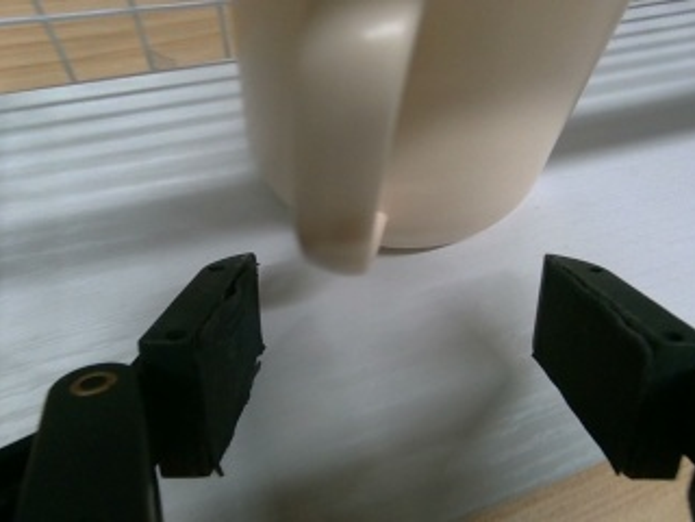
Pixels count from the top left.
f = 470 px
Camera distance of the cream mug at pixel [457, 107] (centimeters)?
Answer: 8.6
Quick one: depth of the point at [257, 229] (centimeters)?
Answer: 12.8
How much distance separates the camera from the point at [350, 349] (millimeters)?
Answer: 113
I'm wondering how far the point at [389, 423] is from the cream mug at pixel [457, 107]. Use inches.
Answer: 2.7
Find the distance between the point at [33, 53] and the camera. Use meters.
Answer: 0.181
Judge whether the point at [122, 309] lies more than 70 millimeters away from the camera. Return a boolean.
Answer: True
